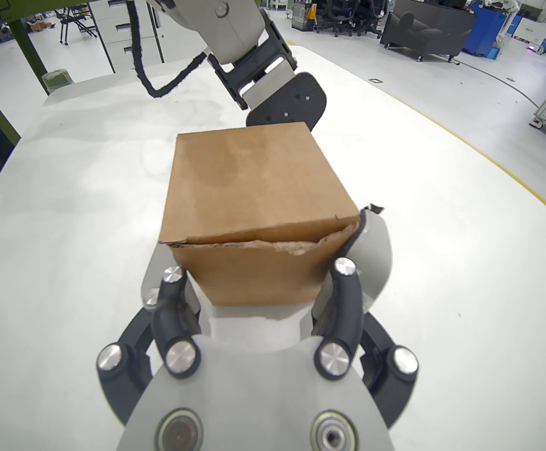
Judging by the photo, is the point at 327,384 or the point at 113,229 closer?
the point at 327,384

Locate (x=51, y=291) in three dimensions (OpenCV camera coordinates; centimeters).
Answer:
(-16.4, 5.8, 15.0)

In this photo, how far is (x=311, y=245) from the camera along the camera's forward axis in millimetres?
81

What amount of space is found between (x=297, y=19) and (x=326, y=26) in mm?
568

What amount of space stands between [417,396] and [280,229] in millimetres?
135

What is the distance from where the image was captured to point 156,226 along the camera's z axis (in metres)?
0.184

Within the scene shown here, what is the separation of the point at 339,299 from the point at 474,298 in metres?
0.152

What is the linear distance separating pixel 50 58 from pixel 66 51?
295mm

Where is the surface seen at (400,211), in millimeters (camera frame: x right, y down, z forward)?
(130, -6, 187)

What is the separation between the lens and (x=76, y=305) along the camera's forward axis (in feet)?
0.473

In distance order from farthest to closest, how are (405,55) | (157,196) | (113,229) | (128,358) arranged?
(405,55)
(157,196)
(113,229)
(128,358)

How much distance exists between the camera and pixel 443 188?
203mm

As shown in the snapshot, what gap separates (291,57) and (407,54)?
14.401ft

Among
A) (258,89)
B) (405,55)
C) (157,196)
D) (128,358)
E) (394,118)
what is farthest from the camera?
(405,55)

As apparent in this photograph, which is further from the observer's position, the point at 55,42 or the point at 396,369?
the point at 55,42

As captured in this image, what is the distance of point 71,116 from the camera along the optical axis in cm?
32.2

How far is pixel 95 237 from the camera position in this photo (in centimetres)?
17.9

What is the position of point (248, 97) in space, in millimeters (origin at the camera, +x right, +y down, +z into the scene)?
(-10, -85, 143)

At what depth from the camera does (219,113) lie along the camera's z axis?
1.001 ft

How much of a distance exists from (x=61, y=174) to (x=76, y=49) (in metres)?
4.256

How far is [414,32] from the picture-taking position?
8.795ft

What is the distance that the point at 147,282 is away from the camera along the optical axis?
0.276ft

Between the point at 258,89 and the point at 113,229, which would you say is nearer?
the point at 258,89
